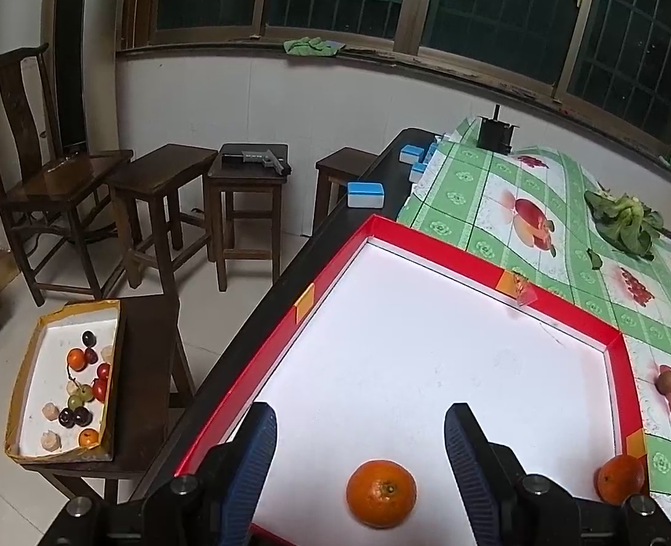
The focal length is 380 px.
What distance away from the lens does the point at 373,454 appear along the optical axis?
0.603ft

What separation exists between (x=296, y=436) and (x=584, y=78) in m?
1.703

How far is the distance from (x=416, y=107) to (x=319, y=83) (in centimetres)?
37.8

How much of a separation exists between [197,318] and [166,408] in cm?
83.3

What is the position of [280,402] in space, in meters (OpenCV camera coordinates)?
(-0.031, 0.071, 0.202)

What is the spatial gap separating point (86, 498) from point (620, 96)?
1.866 meters

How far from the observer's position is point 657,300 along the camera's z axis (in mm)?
384

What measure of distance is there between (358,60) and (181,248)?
3.367 feet

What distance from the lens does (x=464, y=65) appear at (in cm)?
126.2

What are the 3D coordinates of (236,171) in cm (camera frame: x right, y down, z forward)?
(-31.3, -32.4, 115.4)

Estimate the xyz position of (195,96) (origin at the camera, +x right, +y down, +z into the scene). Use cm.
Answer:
(-61.9, -78.4, 147.5)

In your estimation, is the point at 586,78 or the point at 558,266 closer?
the point at 558,266

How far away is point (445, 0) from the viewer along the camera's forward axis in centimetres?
117.1

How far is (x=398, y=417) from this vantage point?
0.204 m

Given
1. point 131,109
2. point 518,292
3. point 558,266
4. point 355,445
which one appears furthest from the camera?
point 131,109

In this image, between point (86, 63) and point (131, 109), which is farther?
point (131, 109)

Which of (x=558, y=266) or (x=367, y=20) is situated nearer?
(x=558, y=266)

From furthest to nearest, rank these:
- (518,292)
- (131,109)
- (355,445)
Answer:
(131,109), (518,292), (355,445)

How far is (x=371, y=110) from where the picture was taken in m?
1.347

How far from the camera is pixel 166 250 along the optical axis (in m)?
1.178

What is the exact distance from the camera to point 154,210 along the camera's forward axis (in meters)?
1.067

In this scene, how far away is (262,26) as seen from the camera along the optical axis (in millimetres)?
1333

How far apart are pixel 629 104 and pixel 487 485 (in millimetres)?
1815
